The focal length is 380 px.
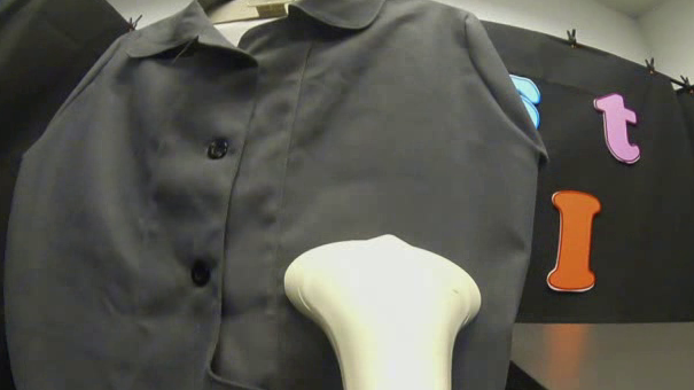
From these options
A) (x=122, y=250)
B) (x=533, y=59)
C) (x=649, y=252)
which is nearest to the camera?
(x=122, y=250)

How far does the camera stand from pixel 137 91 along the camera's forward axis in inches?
11.98

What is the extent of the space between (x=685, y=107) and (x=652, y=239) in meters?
0.78

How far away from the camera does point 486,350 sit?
202 mm

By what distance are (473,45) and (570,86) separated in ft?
3.44

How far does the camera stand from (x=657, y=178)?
1.01m

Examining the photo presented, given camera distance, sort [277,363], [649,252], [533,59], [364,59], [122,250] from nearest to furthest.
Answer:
1. [277,363]
2. [122,250]
3. [364,59]
4. [649,252]
5. [533,59]

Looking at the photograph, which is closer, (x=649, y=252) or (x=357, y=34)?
(x=357, y=34)

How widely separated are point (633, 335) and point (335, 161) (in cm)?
43.6

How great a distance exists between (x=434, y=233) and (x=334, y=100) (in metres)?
0.14

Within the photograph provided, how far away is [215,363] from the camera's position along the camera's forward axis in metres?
0.22

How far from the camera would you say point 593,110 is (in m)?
1.07

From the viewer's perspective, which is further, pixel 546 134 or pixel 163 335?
pixel 546 134

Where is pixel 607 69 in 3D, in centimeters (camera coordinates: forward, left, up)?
(113.7, -93.4, 64.6)

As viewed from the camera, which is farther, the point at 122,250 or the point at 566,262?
the point at 566,262

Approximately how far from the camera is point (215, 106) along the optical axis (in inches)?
11.36

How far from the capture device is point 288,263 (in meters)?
0.24

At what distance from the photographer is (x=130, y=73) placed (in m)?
0.31

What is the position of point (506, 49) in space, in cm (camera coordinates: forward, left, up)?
(114.6, -50.5, 61.7)

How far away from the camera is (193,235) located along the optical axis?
0.816ft

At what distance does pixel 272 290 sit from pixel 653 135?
145.8 centimetres

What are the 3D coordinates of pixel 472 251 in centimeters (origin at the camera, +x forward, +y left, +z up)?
(23.1, -8.1, -4.0)

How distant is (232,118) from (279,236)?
117 mm
